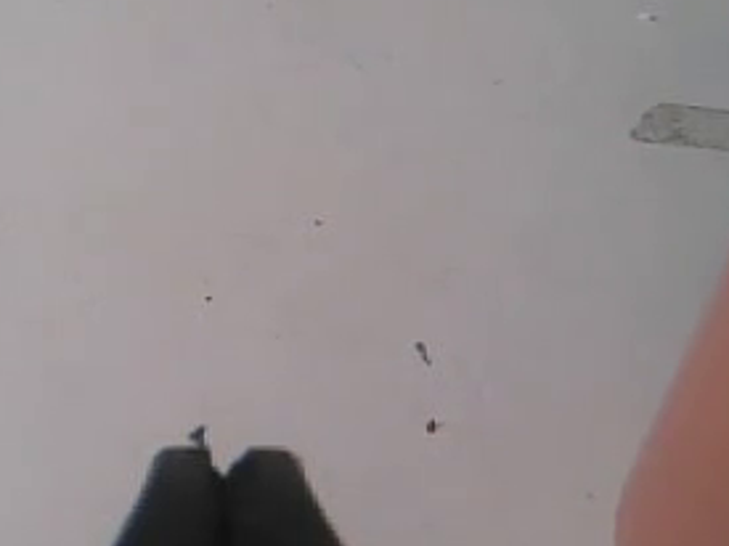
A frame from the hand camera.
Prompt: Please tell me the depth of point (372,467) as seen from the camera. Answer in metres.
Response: 0.324

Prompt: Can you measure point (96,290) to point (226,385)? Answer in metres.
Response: 0.050

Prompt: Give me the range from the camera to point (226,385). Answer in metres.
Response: 0.338

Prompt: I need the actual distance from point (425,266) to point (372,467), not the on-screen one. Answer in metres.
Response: 0.078

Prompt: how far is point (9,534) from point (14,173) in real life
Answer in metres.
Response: 0.135

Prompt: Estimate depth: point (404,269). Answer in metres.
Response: 0.380

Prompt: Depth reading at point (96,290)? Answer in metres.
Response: 0.359

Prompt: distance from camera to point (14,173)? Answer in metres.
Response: 0.392

